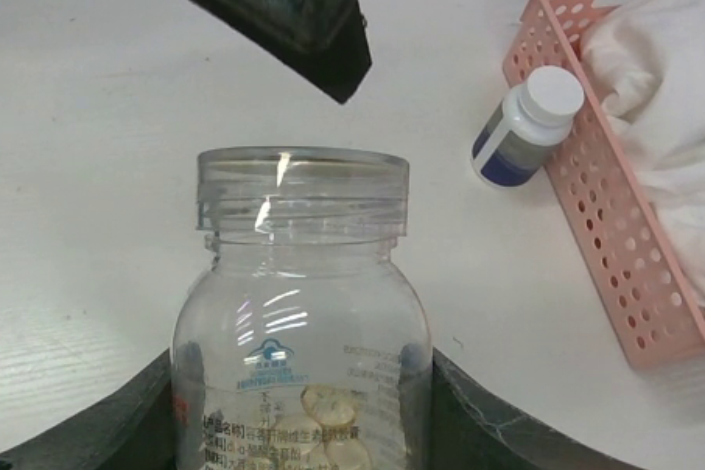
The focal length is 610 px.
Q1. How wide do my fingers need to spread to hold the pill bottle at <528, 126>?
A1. 4.5 centimetres

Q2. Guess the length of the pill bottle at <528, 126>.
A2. 9.0 centimetres

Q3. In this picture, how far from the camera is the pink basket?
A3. 37.7 centimetres

